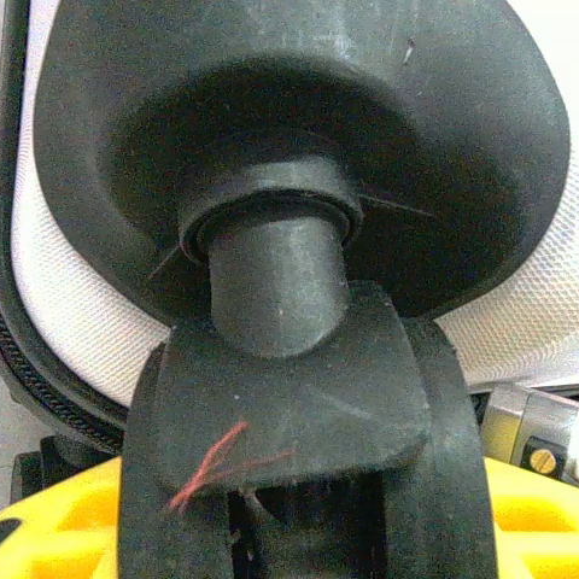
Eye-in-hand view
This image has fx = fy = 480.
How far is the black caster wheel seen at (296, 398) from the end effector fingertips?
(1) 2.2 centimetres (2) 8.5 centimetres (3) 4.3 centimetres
3
